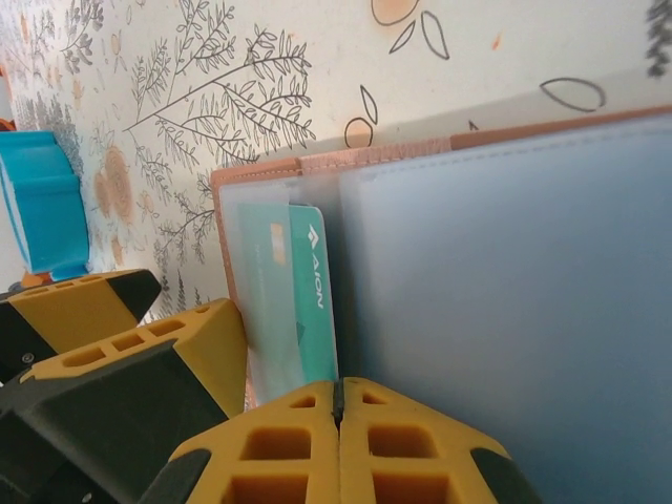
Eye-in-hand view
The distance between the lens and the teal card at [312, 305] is 10.8 centimetres.
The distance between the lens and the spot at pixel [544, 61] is 6.6 centimetres.
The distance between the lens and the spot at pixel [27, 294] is 19.7 centimetres.
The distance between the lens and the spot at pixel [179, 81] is 15.9 centimetres.
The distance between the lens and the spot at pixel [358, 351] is 11.0 centimetres.
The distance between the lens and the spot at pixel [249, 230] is 13.3 centimetres.
